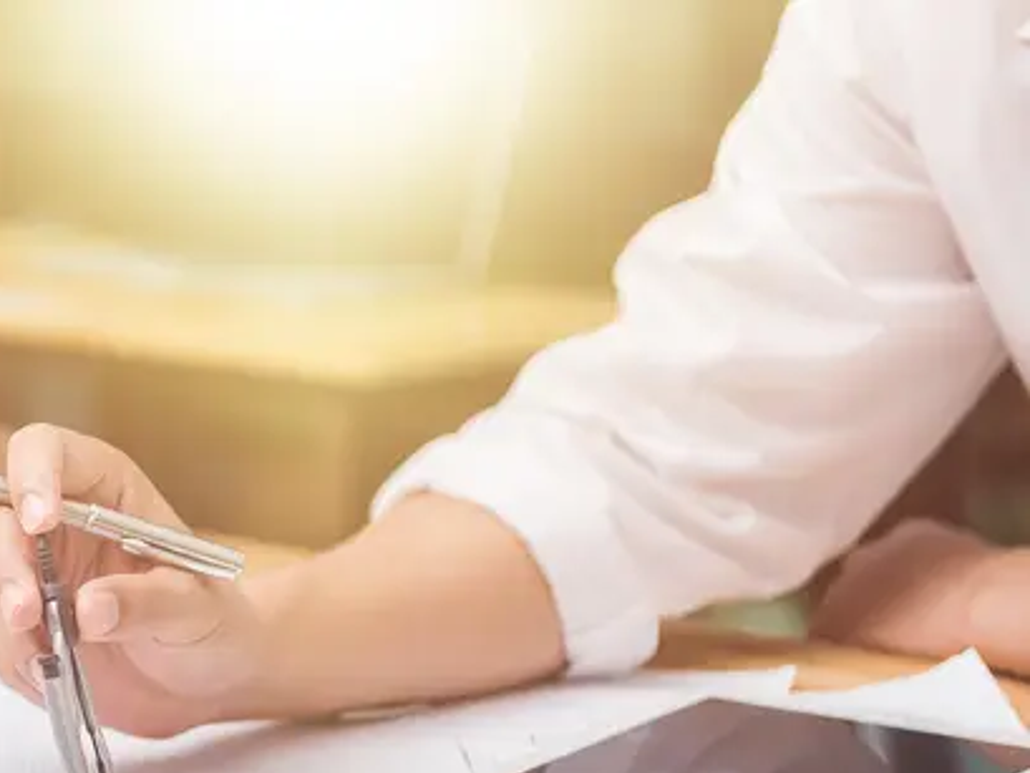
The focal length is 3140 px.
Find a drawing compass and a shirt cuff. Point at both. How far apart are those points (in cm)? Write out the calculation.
Drawing compass: pixel (74, 706), depth ~ 104.6 cm
Shirt cuff: pixel (547, 530), depth ~ 130.7 cm
Offset in the image plane ~ 18.8 cm
Depth offset = 130.7 - 104.6 = 26.1 cm
Straight-line distance = sqrt(offset in the image plane**2 + depth offset**2) = sqrt(18.8**2 + 26.1**2) = 32.2 cm
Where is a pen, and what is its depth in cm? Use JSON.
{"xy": [76, 514], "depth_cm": 105.9}
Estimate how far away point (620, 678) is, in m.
1.301
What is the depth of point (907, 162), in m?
1.338
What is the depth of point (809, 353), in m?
1.335
